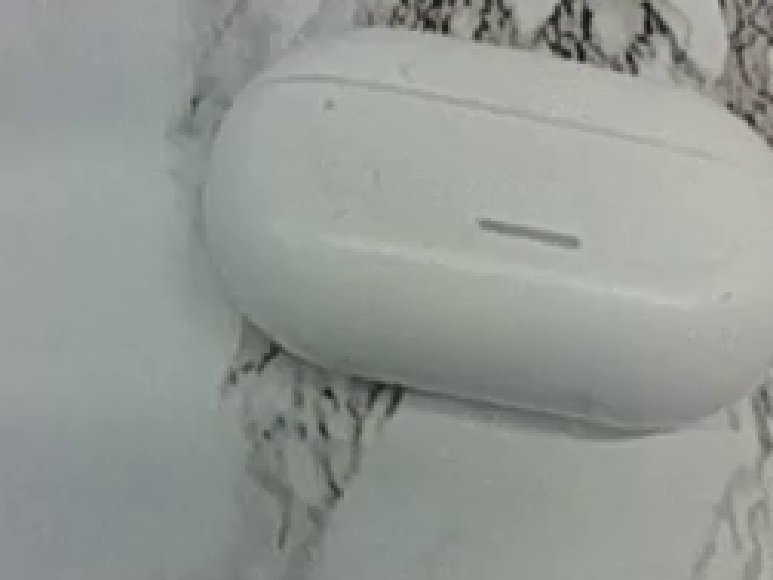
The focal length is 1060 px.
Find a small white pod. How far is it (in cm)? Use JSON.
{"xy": [461, 219], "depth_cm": 10.1}
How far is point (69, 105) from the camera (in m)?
0.131
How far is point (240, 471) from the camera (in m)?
0.116
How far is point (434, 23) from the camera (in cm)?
13.7
